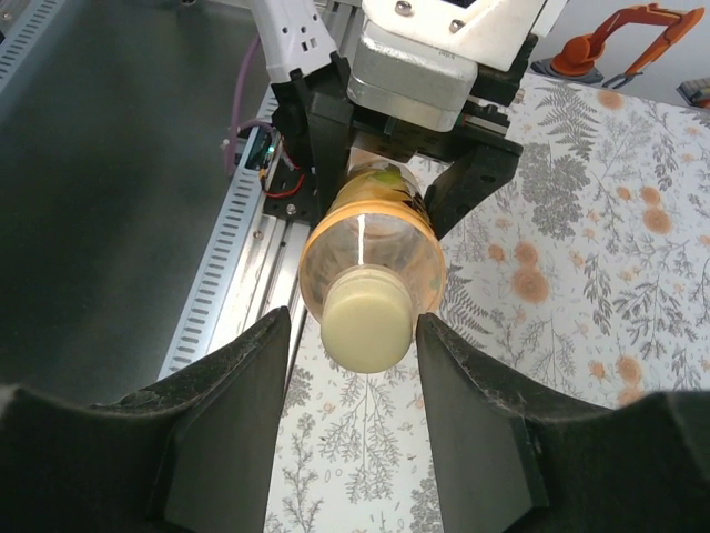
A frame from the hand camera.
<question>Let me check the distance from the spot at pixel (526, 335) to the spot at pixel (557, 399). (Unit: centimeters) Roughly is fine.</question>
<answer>46</answer>
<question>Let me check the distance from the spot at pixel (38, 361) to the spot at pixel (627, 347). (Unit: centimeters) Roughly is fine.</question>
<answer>65</answer>
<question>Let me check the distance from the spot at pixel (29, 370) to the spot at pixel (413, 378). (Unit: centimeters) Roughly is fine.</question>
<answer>40</answer>
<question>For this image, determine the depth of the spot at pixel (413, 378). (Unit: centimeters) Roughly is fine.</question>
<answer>47</answer>
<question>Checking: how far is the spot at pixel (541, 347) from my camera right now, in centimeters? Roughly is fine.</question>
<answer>50</answer>
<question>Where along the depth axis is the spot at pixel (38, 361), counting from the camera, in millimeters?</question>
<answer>444</answer>
